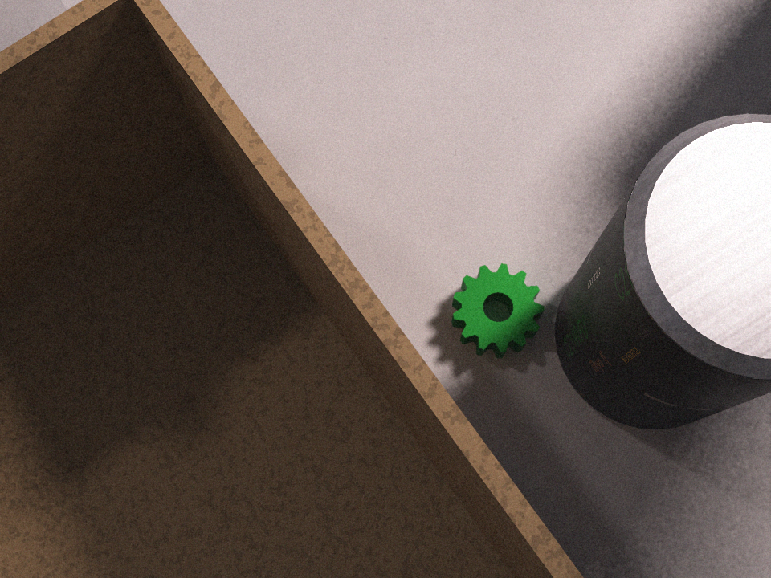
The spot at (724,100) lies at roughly 14.5 inches from the camera.
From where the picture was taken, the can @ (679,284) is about 9.0 inches away.
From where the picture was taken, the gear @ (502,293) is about 13.4 inches away.
